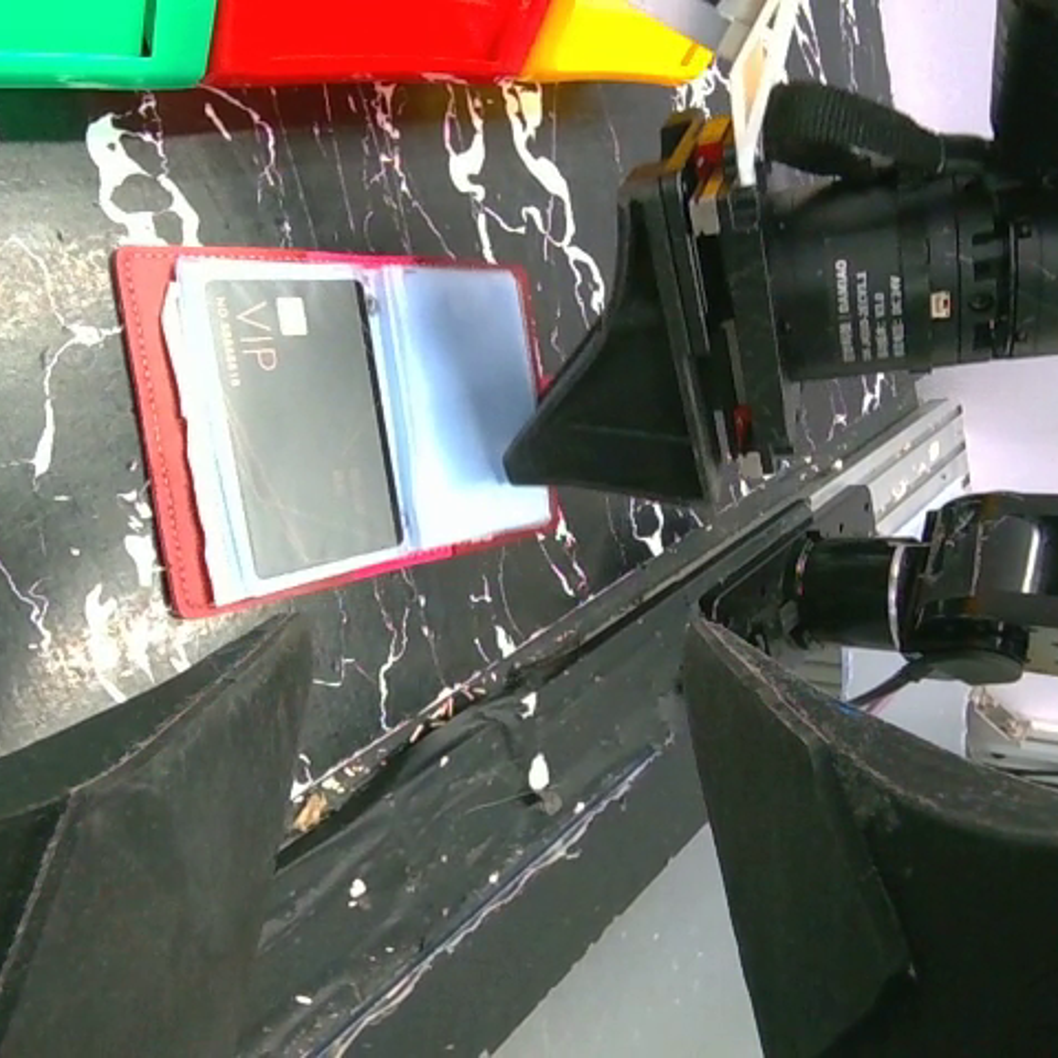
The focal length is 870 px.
Need to know how long the dark card is before moving on. Measure in centimetres. Roughly is fine. Tell me briefly.
Best guess, 8 centimetres.
How far is the card holder at (461, 505) located from the dark card at (294, 358), in centimetres? Roughly is fine. Tell me briefly.
Best guess: 8 centimetres.
